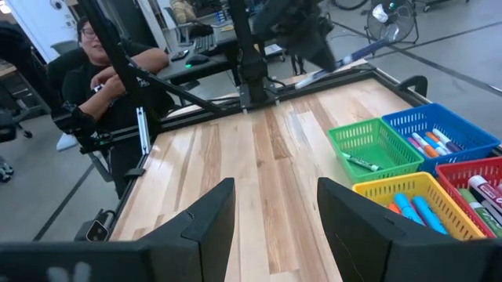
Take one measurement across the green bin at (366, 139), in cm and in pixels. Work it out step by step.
True size ~ 11.6 cm
Opposite edges: (339, 158), (407, 142)
Size in pixels = sqrt((407 - 339)**2 + (158 - 142)**2) = 70 px
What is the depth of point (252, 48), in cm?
72.1
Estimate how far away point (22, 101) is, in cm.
354.0
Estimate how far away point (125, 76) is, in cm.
73.1
